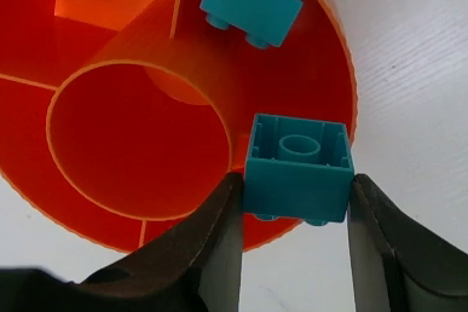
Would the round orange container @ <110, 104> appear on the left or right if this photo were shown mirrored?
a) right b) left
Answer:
a
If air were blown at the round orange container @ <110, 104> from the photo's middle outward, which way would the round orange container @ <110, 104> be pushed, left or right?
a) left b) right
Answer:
a
